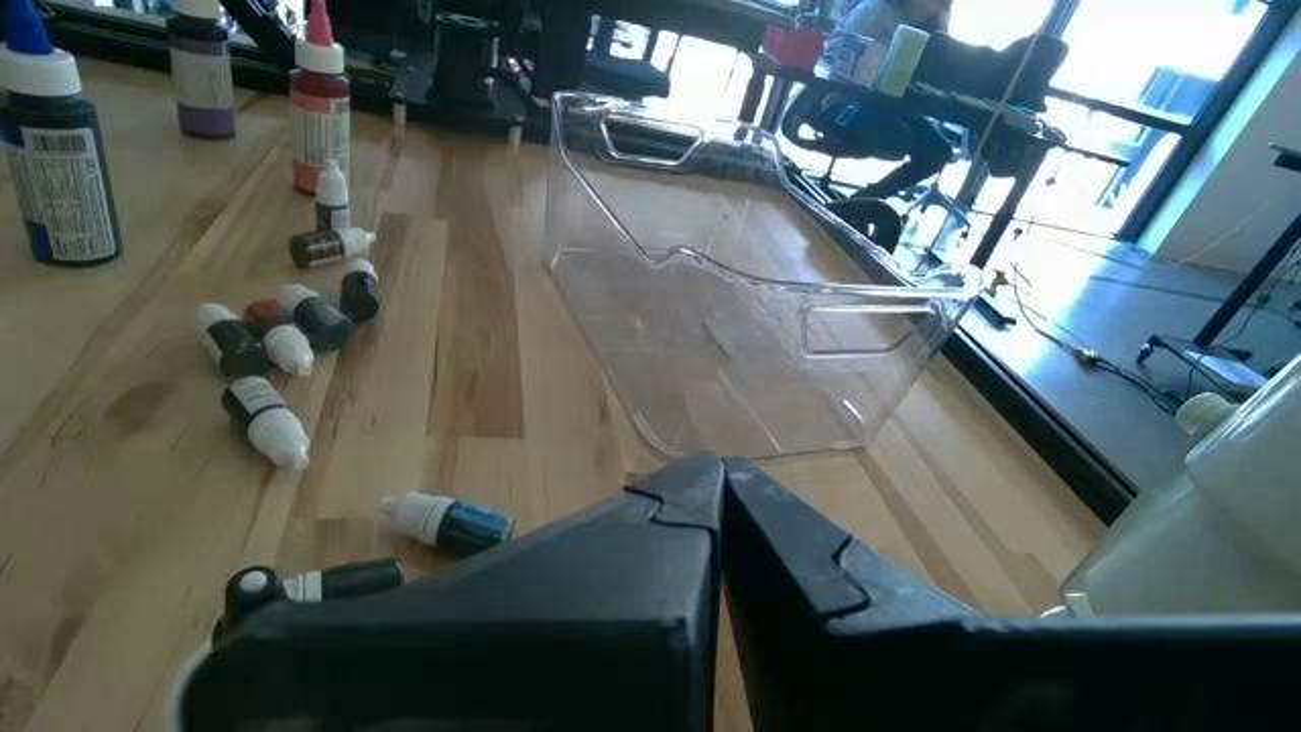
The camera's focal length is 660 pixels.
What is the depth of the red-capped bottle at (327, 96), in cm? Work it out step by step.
True size ≈ 3.5 cm
Opposite edges: (291, 96), (348, 96)
Apparent size = 348 − 291 = 57 px
Distance = focal length × true size ÷ apparent size = 660 × 3.5 ÷ 57 = 40.5 cm
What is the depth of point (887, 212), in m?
0.656
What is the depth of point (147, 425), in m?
0.251
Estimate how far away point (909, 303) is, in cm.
29.2
